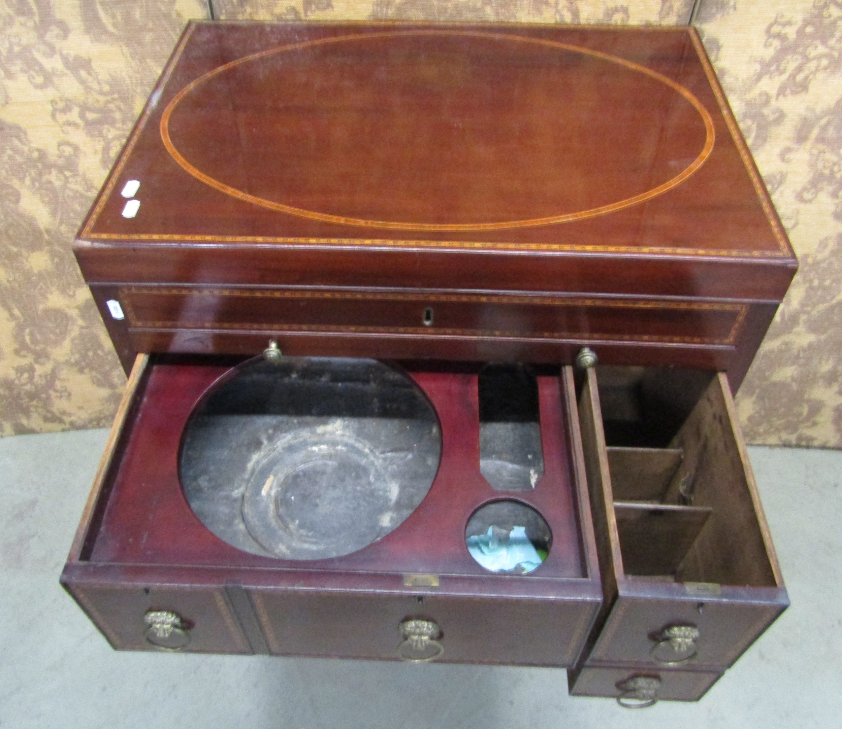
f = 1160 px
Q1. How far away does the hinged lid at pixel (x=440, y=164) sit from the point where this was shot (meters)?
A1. 1.163 m.

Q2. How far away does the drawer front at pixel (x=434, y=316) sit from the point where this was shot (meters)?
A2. 1.146 m.

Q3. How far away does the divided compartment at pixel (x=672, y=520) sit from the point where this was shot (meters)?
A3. 1.256 m.

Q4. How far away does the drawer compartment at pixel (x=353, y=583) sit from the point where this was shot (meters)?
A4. 1.051 m.

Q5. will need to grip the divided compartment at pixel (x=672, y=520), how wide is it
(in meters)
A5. 0.175 m.

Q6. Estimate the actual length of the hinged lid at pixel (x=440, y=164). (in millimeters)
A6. 635 mm.

